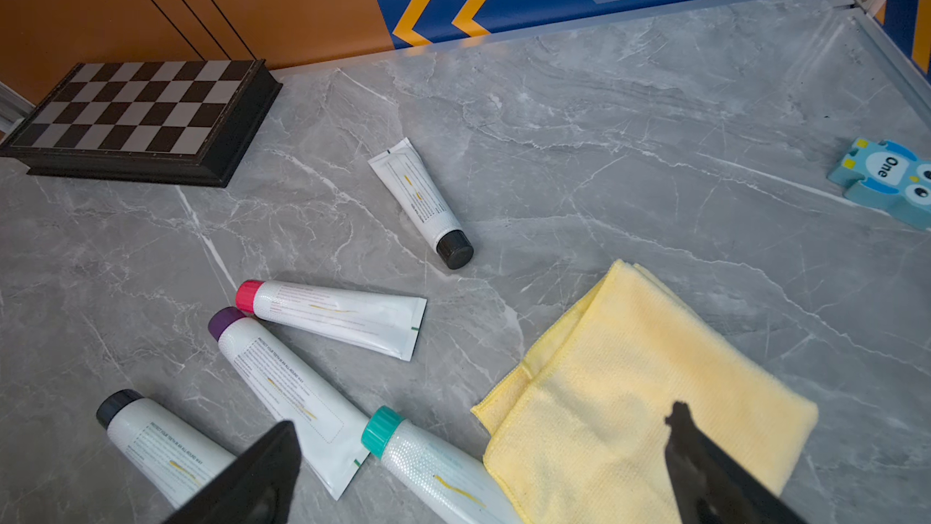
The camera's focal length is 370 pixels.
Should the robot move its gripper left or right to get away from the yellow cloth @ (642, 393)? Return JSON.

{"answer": "left"}

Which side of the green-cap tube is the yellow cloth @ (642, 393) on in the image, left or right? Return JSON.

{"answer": "right"}

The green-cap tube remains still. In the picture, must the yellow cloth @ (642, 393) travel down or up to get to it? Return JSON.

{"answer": "down"}

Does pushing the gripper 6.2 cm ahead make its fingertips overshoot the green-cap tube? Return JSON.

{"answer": false}

